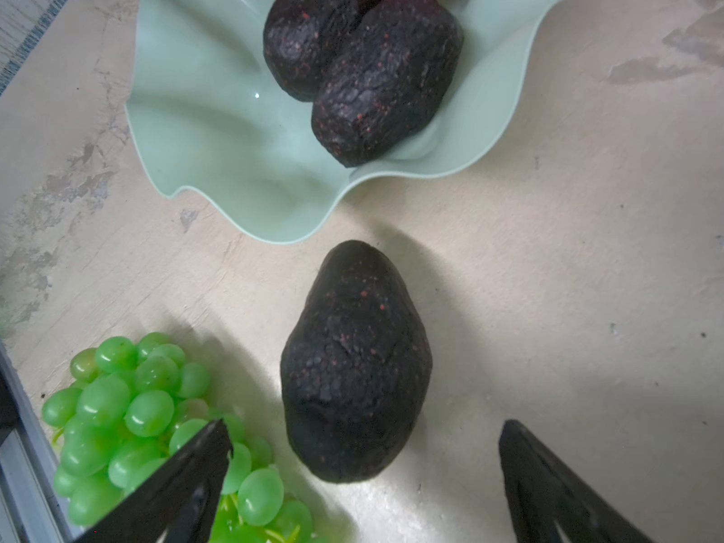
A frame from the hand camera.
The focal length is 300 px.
[INFO] closer to camera (the spot at (211, 273) vs the counter at (592, 283)): counter at (592, 283)
[INFO] closer to camera (the spot at (159, 285) vs the bowl at (216, 140)): bowl at (216, 140)
[INFO] closer to camera (the spot at (564, 401) vs the spot at (459, 199)): spot at (564, 401)
[INFO] depth at the spot at (697, 358) (inches): 5
[INFO] camera range to the spot at (646, 190) (inches): 5
[INFO] the spot at (423, 197) depth estimate (inches): 7
